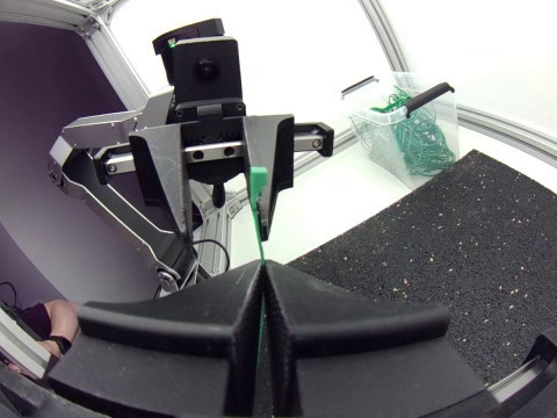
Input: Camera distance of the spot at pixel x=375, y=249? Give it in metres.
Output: 0.403
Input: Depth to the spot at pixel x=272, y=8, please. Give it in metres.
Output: 0.591
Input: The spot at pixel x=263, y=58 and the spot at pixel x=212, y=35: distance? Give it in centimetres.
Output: 54.6
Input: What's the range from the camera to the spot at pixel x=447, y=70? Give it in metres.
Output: 0.515
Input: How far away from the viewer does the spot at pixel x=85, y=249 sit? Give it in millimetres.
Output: 1261
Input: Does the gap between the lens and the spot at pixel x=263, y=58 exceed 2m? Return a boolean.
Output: False
